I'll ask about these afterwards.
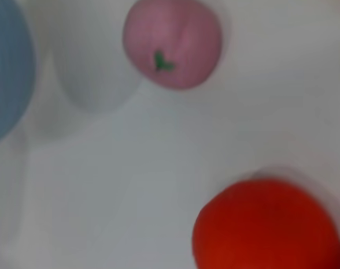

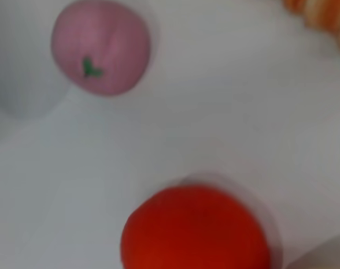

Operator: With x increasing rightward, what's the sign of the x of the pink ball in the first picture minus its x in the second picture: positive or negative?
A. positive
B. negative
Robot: A.
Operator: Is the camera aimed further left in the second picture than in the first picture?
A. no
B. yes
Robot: A.
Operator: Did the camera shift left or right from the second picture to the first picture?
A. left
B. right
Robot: A.
